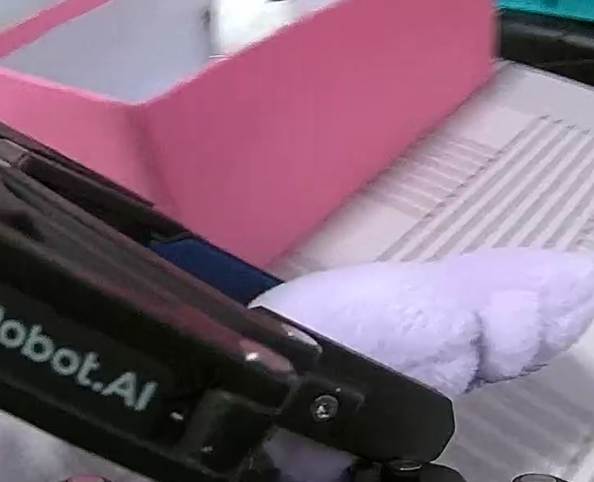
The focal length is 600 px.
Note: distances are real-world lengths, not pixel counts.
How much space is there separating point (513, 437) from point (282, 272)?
13.5 centimetres

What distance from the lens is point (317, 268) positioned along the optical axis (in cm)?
29.4

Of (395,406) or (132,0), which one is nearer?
(395,406)

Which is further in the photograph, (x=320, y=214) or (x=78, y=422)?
(x=320, y=214)

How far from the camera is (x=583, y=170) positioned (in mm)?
326

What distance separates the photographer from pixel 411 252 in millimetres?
294

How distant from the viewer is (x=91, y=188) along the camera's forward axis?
15.5 cm

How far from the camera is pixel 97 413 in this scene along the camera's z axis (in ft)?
0.226

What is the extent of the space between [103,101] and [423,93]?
0.199 metres

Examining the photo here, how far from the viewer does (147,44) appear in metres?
0.427

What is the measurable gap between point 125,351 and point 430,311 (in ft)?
0.254

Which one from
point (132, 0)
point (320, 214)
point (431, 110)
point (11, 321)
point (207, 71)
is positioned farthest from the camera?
point (132, 0)

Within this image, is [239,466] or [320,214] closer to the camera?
[239,466]

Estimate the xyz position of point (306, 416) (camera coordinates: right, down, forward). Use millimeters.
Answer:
(2, 28, 97)

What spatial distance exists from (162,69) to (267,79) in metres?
0.225

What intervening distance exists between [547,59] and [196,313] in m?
0.904

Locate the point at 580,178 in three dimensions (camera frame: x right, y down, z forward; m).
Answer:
(0.160, -0.038, 0.320)

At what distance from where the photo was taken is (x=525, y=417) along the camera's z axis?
0.698 feet

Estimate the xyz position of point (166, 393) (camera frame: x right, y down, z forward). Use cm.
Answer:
(-1.6, 1.8, 7.1)

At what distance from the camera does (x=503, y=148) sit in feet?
1.156

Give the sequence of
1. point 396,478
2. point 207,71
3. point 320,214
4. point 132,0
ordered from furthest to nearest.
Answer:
point 132,0
point 320,214
point 207,71
point 396,478

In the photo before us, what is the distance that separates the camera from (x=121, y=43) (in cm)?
41.0
